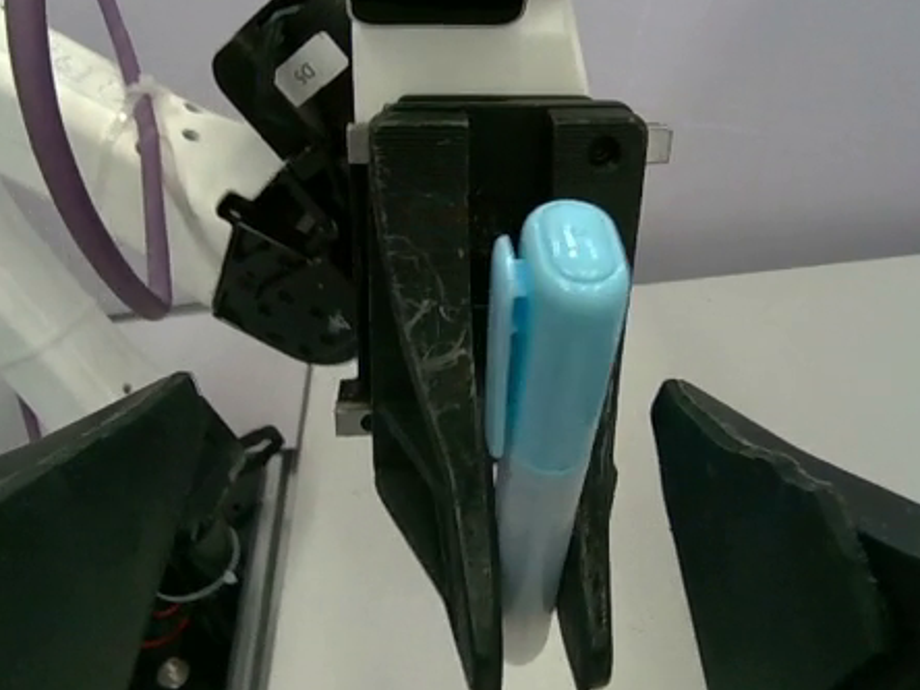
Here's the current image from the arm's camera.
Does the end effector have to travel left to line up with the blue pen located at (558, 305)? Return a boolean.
False
